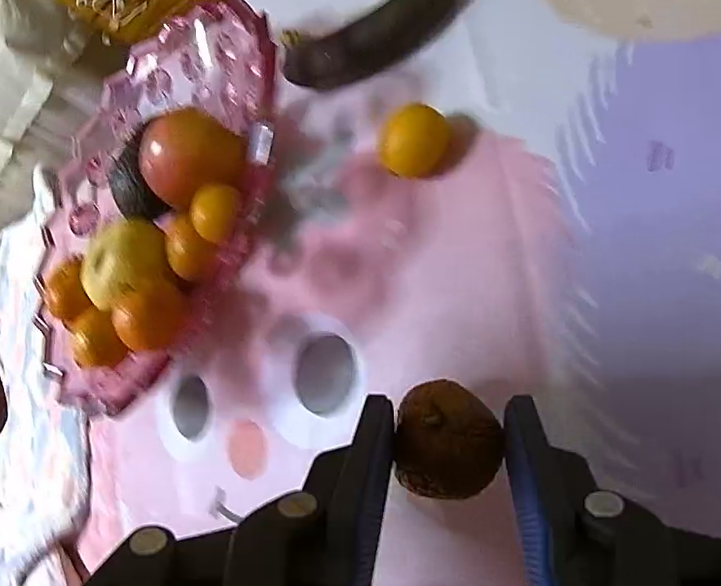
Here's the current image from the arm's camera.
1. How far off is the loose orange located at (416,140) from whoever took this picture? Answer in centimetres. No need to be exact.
Close to 22 centimetres.
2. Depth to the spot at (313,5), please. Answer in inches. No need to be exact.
Somewhere near 13 inches.
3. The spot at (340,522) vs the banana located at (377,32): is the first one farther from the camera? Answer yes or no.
No
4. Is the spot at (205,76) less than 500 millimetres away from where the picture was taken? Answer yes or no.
Yes
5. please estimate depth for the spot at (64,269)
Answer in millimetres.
320 millimetres.
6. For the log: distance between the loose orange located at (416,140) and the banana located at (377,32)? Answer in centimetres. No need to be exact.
9 centimetres or so.
